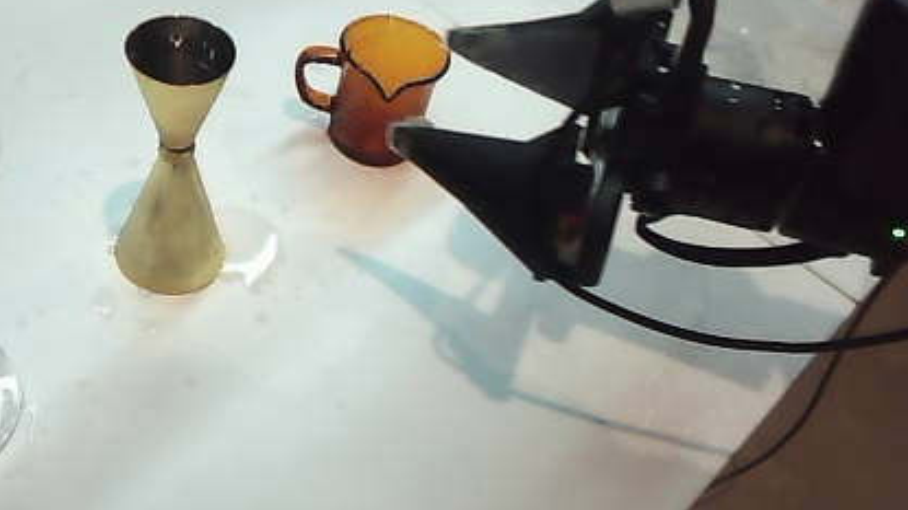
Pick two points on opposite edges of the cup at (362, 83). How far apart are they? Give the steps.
Actual size ≈ 7.4 cm
Edges: (333, 142), (395, 17)
Size in pixels = √((395 - 333)² + (142 - 17)²) = 140 px
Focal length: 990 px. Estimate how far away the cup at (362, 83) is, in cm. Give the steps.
Depth = focal length × actual size / size in pixels = 990 × 7.4 / 140 = 52.3 cm
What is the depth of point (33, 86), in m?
0.531
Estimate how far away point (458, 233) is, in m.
0.514
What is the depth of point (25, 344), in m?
0.427
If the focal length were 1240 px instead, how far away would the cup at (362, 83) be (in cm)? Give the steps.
Depth = focal length × actual size / size in pixels = 1240 × 7.4 / 140 = 65.5 cm
